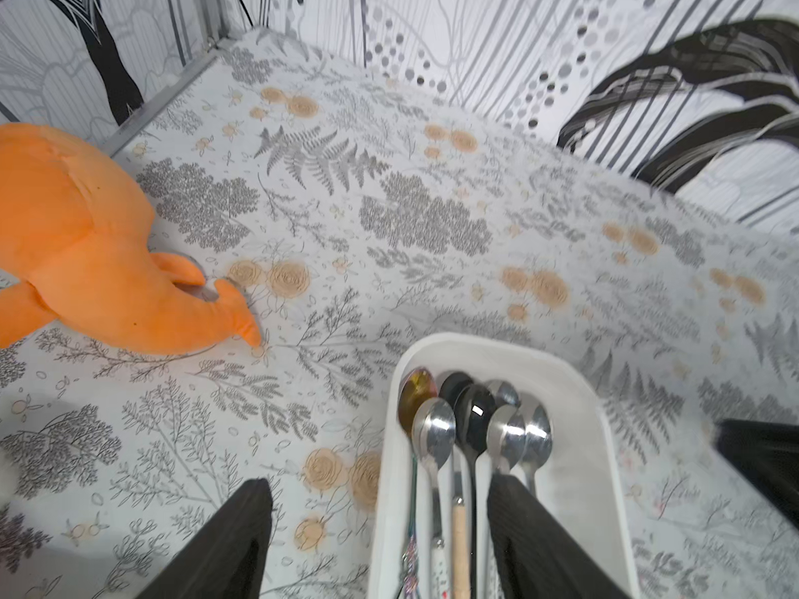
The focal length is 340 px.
Would you say the orange plush toy at 40,205 is less than 11 cm from the gripper's fingertips?
[a] Yes
[b] No
=> [b] No
Hey, is the spoon at 434,425 within 8 cm of your fingertips right now?
[a] No
[b] Yes
=> [a] No
